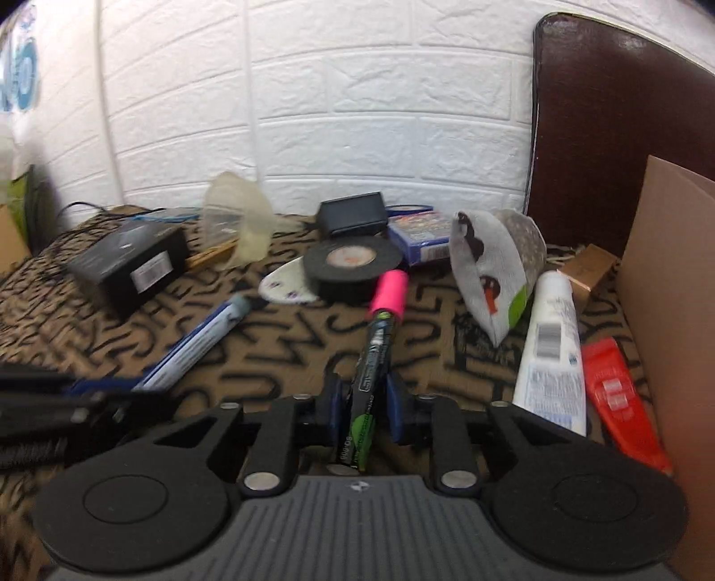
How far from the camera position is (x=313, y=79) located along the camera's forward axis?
0.270 meters

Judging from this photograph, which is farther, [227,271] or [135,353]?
[227,271]

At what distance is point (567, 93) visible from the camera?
0.200m

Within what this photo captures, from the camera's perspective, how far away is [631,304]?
0.163m

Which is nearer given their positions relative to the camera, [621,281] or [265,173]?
[621,281]

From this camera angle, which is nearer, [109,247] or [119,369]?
[119,369]

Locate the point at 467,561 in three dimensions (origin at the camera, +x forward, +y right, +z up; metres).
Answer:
(0.036, 0.015, -0.037)

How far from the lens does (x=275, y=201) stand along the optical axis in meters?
0.363

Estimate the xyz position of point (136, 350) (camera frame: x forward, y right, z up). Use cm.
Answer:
(17.2, -14.1, -2.7)

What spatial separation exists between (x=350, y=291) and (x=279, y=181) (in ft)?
0.713

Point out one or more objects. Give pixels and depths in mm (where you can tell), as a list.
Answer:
- soft printed fabric pouch [496,268]: 162 mm
- white wall embossed like brick [380,112]: 276 mm
- cardboard container [670,322]
- pink cap [390,292]
- smooth white tube [552,349]
- fuzzy tan cloth [277,349]: 168 mm

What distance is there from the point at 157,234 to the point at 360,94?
221 mm

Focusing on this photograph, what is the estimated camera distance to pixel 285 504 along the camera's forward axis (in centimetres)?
5.0

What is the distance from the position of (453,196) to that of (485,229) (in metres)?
0.163

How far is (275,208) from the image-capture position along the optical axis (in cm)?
36.7

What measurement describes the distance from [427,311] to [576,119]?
223 mm

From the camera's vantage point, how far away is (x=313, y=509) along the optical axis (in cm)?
4.9

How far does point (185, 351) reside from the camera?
0.159 m
